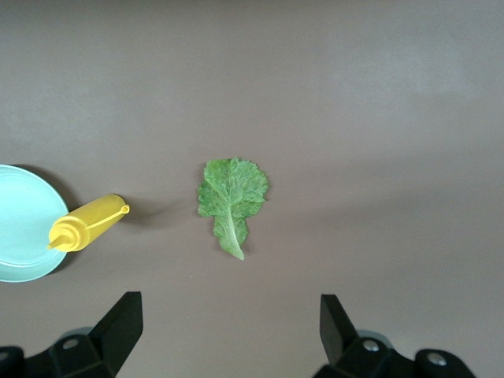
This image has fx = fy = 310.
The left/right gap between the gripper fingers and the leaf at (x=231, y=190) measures 2 cm left.
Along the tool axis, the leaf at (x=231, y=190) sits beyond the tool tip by 35 cm.
